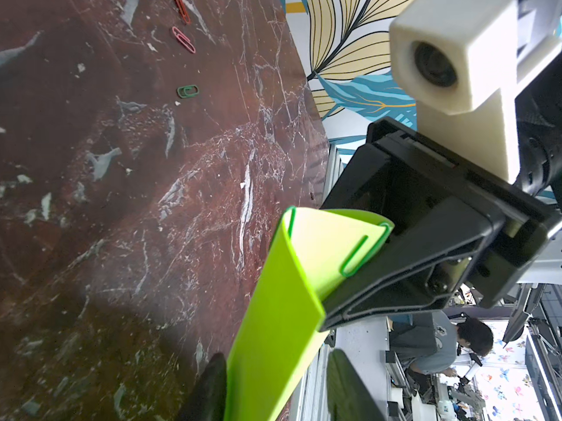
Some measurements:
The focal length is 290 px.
the lime green document vertical displacement from end effector boresight, wrist camera ... 25mm up
L/R of the lime green document w.r.t. gripper ... right
the green paperclip seen at (187, 91) along-axis offset from the gripper tips ... 199mm
hand-cam up/down offset from the gripper axis to the green paperclip seen at (187, 91) ... 48mm up
the green paperclip seen at (187, 91) left-right relation to gripper ... left
